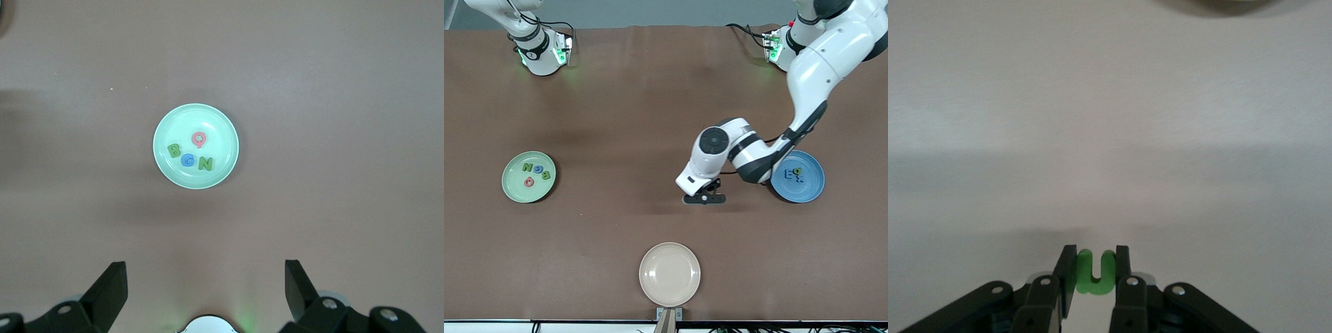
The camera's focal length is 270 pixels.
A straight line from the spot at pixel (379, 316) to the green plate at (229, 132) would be 54.7 centimetres long.
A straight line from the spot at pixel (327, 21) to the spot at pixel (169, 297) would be 77.9 centimetres long.
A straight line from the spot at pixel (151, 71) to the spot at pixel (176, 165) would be 22.5 centimetres long.
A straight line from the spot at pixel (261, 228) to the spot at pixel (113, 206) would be 37.3 centimetres long.
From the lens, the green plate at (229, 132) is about 62.3 centimetres away.
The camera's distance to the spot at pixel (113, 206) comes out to 67.2 centimetres.
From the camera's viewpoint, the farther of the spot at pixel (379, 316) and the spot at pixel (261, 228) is the spot at pixel (261, 228).
